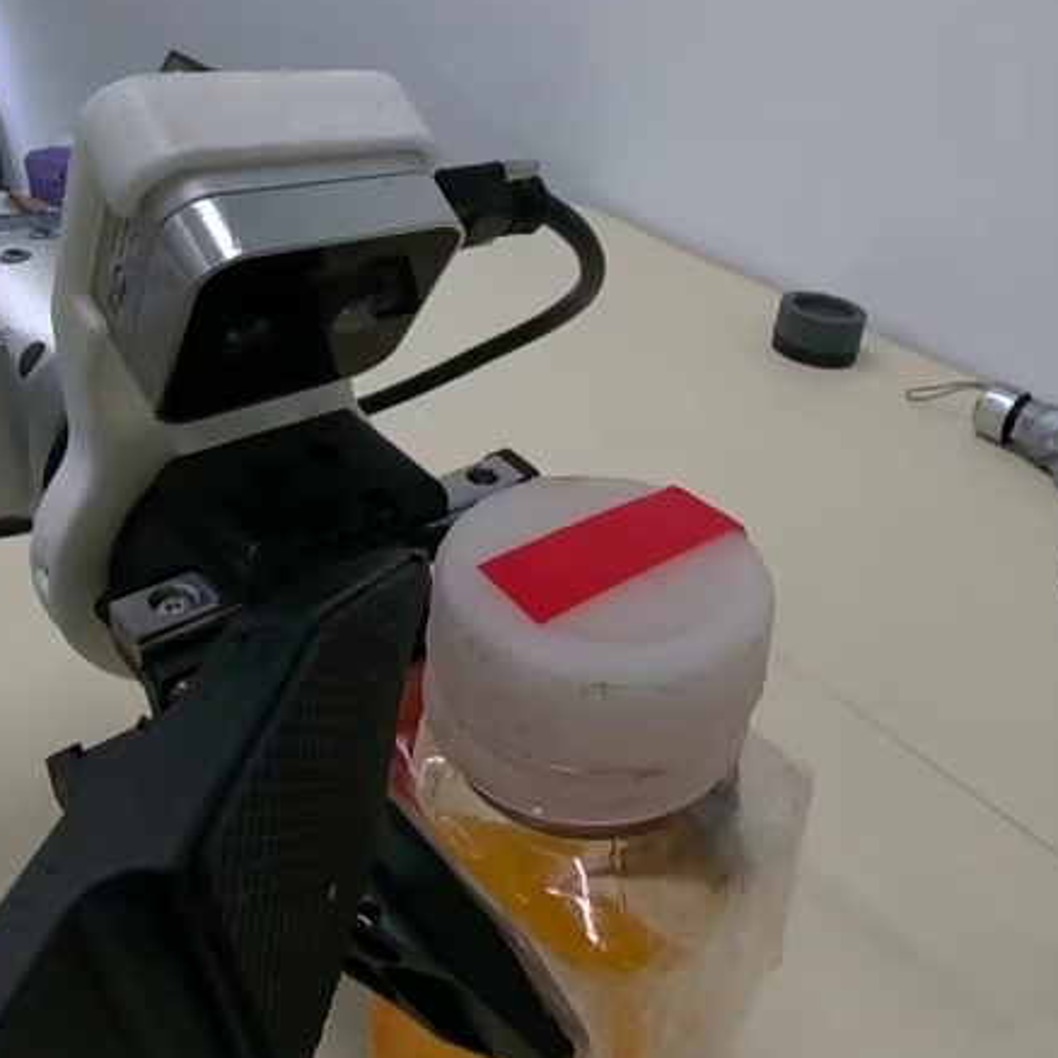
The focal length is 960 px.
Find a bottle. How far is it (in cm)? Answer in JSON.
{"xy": [595, 783], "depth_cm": 10.4}
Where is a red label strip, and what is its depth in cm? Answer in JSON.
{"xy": [605, 549], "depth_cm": 11.1}
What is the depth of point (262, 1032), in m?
0.062
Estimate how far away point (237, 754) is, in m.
0.062
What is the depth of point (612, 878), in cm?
11.1
